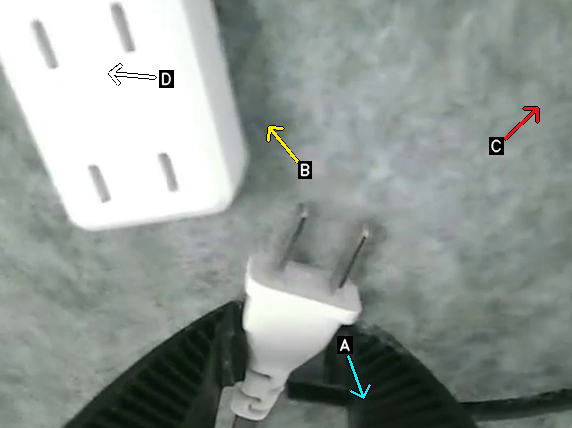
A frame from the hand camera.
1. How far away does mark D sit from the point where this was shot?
About 0.078 meters
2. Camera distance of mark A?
About 0.092 meters
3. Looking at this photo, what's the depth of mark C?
About 0.096 meters
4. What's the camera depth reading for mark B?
About 0.101 meters
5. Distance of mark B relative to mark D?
About 0.032 meters
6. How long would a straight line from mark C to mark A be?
About 0.061 meters
